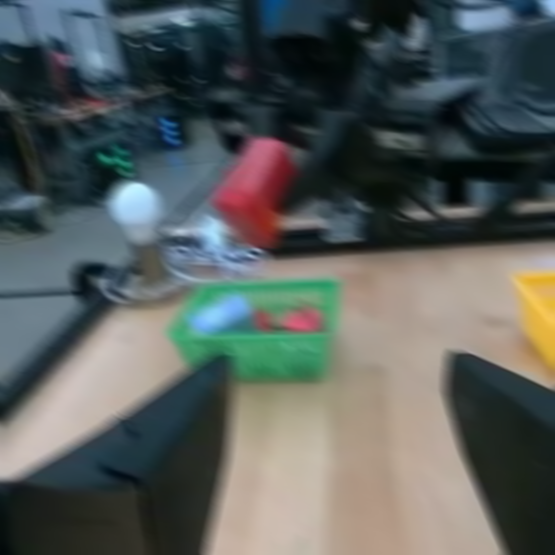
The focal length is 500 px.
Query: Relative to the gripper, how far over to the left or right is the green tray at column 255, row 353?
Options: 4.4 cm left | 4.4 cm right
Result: 4.4 cm left
